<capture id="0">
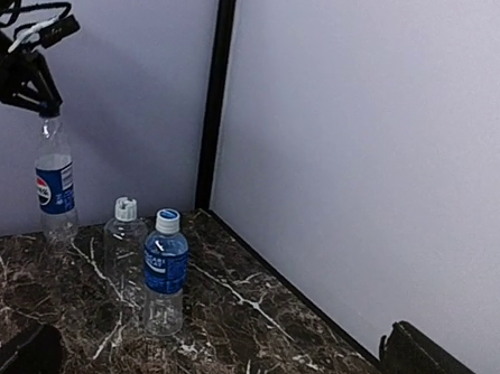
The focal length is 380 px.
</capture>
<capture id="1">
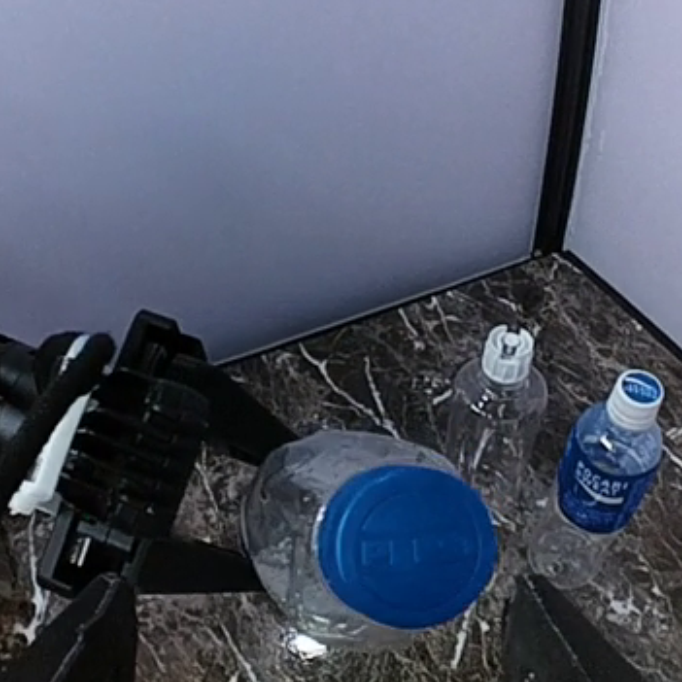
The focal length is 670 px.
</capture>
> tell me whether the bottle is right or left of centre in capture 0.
Left
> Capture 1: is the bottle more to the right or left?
Right
